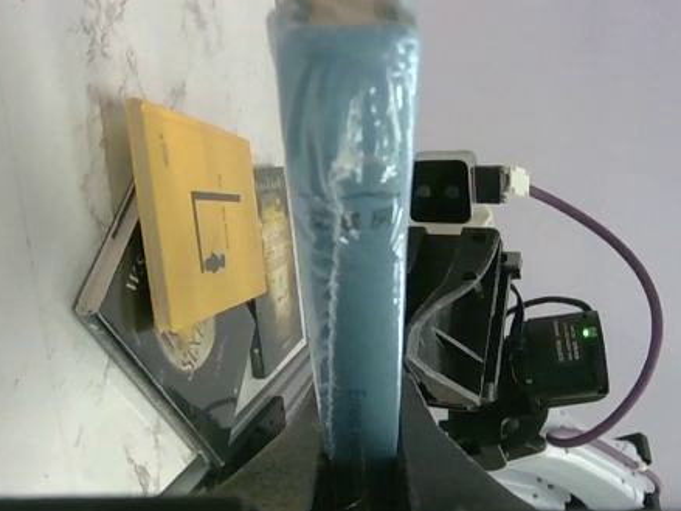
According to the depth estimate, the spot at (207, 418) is 48.5 cm from the camera.
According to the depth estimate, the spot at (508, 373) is 40.1 cm from the camera.
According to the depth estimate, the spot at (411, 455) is 8.9 cm from the camera.
